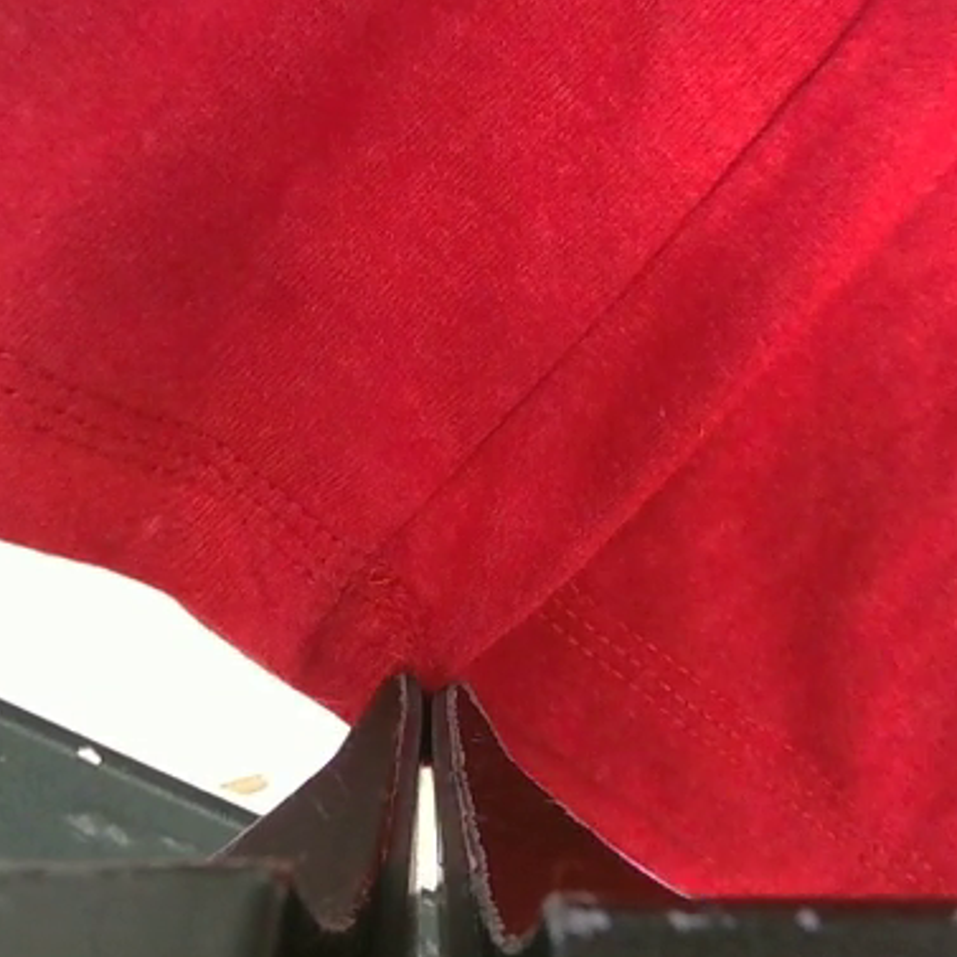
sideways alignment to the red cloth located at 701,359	3.5 cm right
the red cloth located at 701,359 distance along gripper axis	2.2 cm
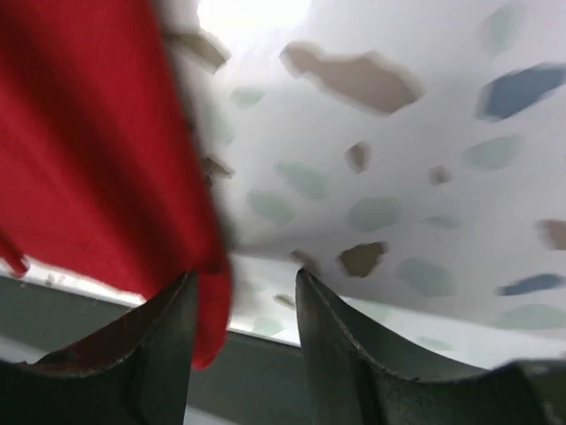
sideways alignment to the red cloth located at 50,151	6.3 cm left
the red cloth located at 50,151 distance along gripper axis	2.1 cm
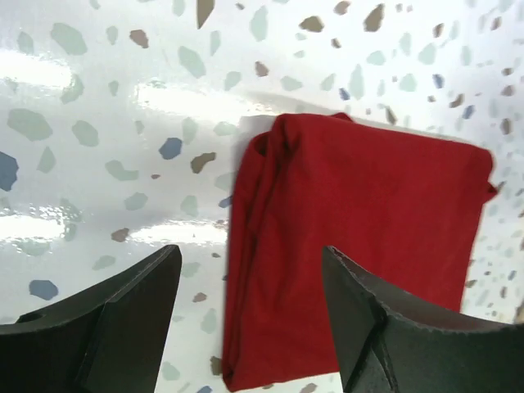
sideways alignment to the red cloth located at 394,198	11.5 cm right
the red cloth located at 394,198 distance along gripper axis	9.7 cm
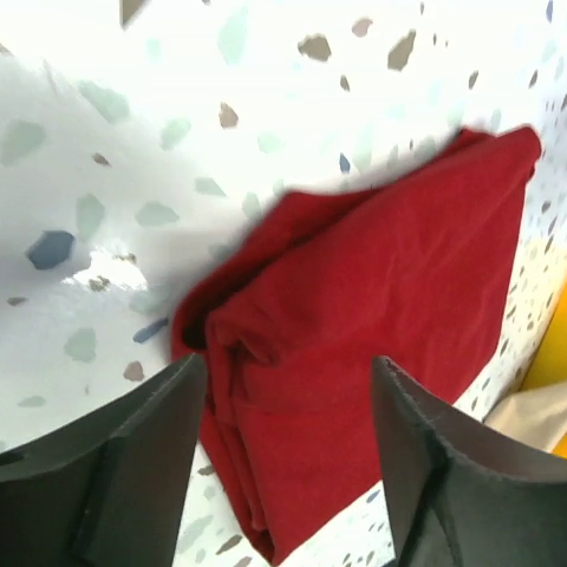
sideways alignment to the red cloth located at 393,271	5.2 cm right
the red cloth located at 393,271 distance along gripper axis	8.6 cm
